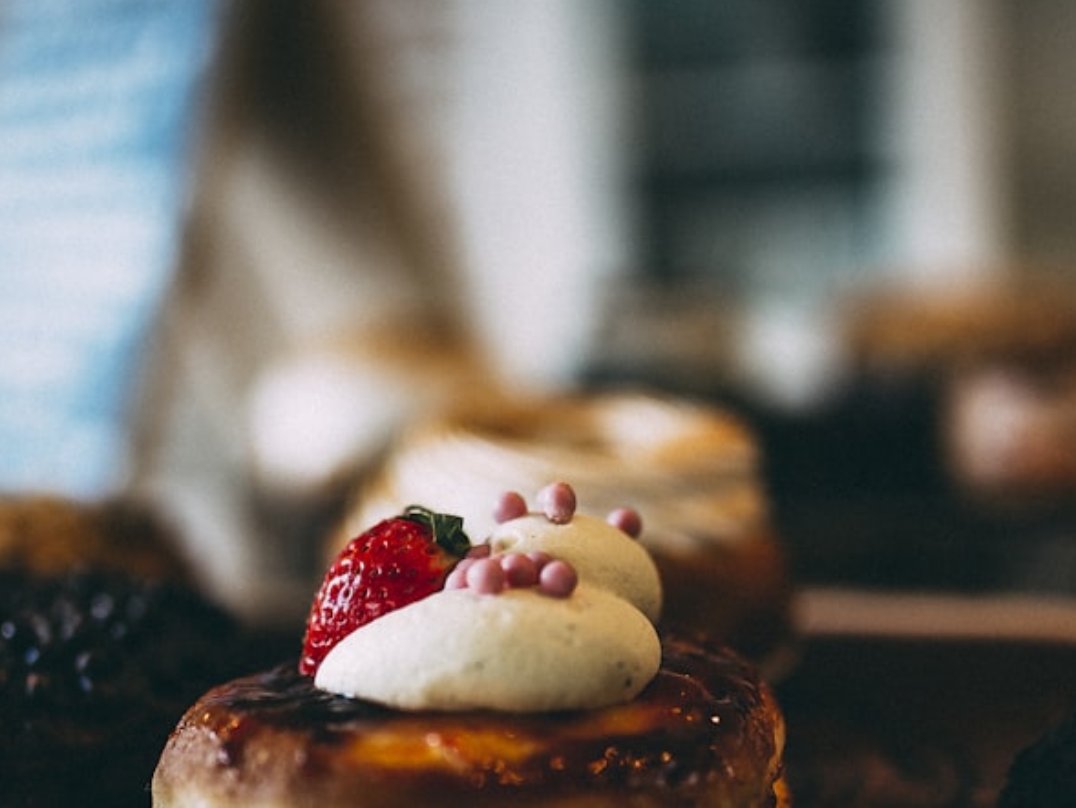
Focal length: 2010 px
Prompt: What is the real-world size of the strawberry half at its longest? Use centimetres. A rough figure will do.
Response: 3

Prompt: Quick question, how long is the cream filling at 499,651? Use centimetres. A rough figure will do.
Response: 5

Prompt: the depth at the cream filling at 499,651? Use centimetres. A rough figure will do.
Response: 29

